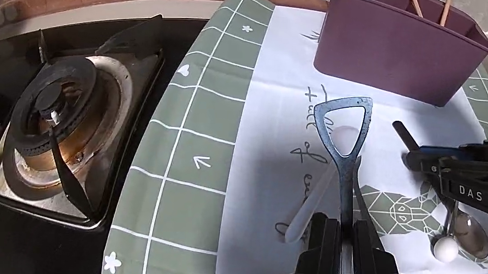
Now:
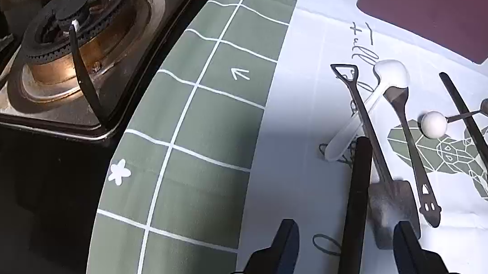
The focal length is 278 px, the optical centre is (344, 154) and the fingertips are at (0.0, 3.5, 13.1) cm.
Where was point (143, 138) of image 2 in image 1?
[126, 232]
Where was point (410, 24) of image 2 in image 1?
[366, 78]
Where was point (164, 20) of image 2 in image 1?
[133, 104]
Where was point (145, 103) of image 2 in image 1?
[124, 200]
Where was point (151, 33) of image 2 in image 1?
[123, 118]
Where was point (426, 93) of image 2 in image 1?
[380, 153]
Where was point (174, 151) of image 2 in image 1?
[153, 242]
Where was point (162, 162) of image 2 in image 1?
[145, 253]
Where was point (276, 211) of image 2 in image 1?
out of view
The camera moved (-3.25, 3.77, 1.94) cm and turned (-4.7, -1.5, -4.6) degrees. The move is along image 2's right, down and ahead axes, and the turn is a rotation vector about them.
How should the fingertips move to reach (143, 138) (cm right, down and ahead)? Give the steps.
Same point in image 1: (126, 232)
Lens distortion: too large to triangulate
Depth by eye ≈ 12.5 cm
Right of the camera ≈ -11.2 cm
Down from the camera ≈ -0.9 cm
Offset = (right, down, depth) - fingertips = (-11.2, -0.9, 12.5) - (0.0, 3.5, 13.1) = (-11.2, -4.4, -0.6) cm
If I closed now, would that point be between the fingertips? no
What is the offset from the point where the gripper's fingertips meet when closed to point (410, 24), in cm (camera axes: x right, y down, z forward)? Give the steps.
Same point in image 1: (366, 78)
Lens distortion: too large to triangulate
Depth by eye ≈ 28.4 cm
Right of the camera ≈ 7.4 cm
Down from the camera ≈ -14.7 cm
Offset = (right, down, depth) - fingertips = (7.4, -14.7, 28.4) - (0.0, 3.5, 13.1) = (7.4, -18.2, 15.3) cm
If I closed now, would that point be between the fingertips? no
